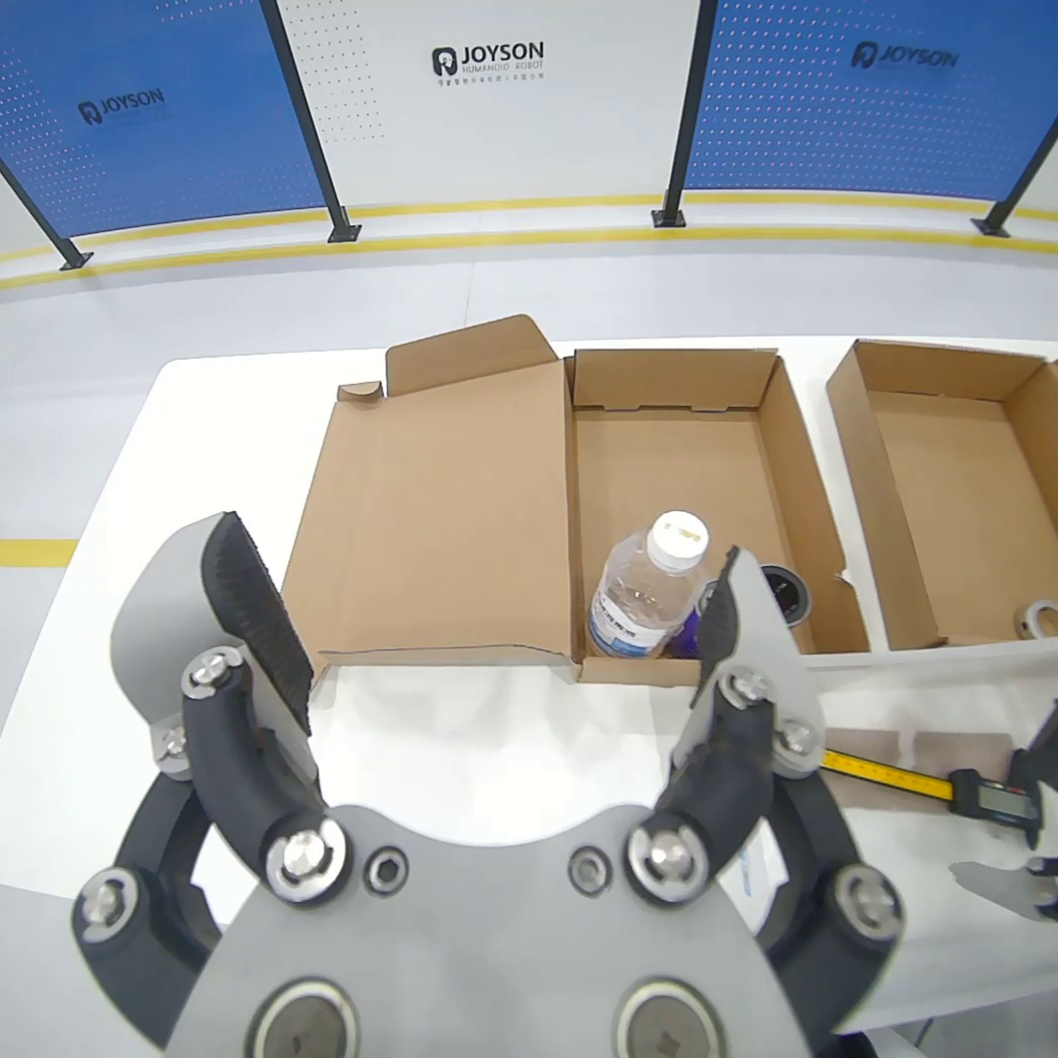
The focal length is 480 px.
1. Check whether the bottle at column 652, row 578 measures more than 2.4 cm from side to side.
yes
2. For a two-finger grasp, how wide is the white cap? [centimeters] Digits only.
3.2
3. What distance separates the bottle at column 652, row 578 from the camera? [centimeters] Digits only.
28.6
